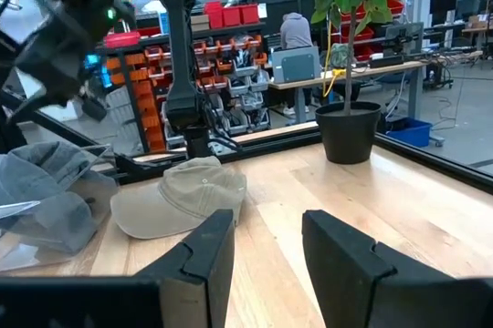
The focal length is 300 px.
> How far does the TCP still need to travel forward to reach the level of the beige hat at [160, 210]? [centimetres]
Estimated 28 cm.
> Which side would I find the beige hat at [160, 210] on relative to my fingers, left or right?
From what I can see, left.
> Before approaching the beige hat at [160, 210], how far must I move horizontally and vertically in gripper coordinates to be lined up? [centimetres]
Move the gripper 12 cm left and 15 cm down.
